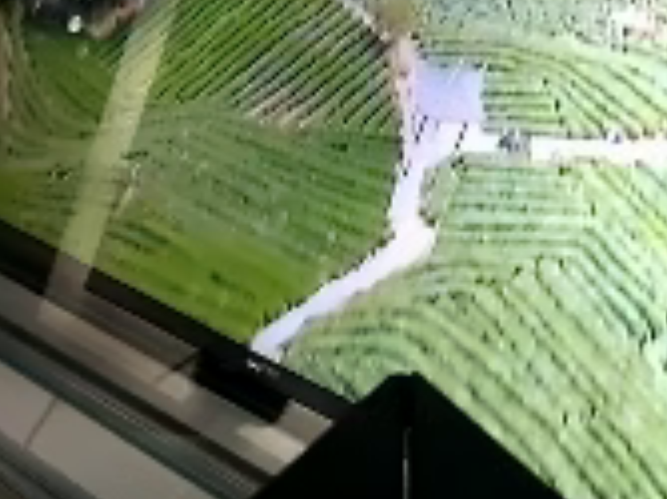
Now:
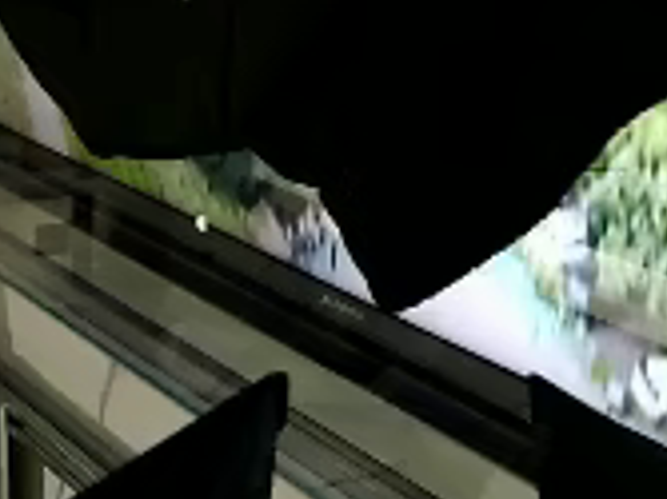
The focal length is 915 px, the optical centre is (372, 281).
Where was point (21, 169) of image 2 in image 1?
out of view
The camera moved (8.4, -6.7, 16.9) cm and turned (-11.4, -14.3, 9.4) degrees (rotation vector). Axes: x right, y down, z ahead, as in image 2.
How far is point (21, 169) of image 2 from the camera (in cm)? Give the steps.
In image 1: out of view, so can't triangulate
Depth by eye ≈ 51.6 cm
